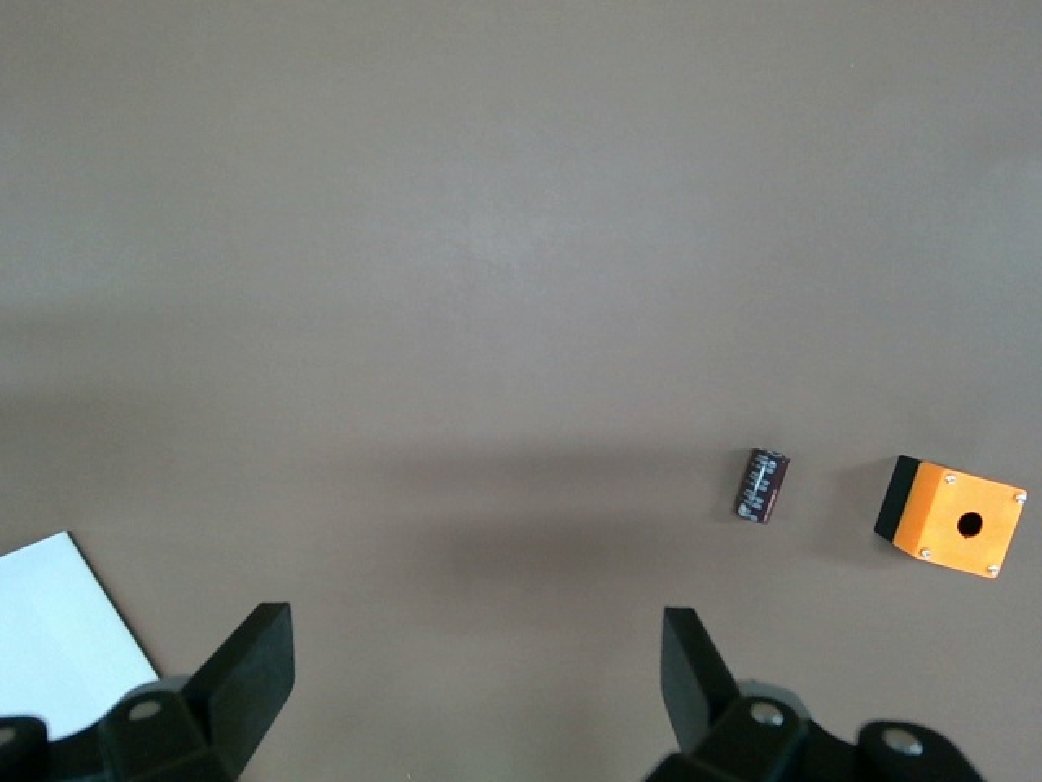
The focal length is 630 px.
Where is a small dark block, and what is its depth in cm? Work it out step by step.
Location: (761, 484)
Edges: (748, 521), (771, 451)
Apparent size = √((771 - 748)² + (521 - 451)²) = 74 px
Real size ≈ 6.6 cm
Distance = focal length · real size / apparent size = 630 · 6.6 / 74 = 56.2 cm
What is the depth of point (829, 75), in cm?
53.3
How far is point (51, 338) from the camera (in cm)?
56.6
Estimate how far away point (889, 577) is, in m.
0.583
